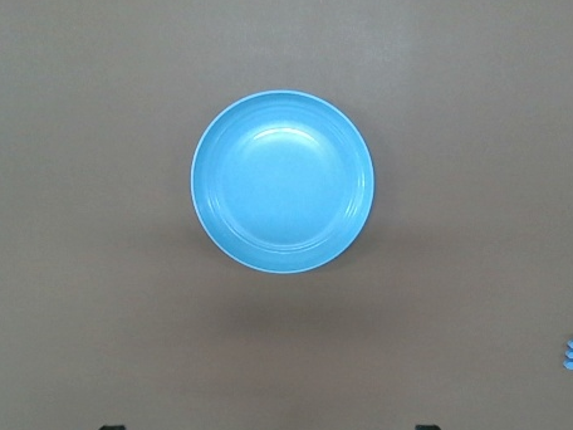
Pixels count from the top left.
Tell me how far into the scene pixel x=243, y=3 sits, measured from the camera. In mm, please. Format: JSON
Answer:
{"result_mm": 526}
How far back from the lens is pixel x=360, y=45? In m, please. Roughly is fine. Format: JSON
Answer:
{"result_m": 0.53}
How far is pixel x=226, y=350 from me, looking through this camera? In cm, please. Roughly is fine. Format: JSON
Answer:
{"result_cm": 59}
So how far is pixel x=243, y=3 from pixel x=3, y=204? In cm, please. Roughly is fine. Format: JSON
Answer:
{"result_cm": 36}
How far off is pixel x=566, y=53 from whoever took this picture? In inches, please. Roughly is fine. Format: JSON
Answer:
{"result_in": 20}
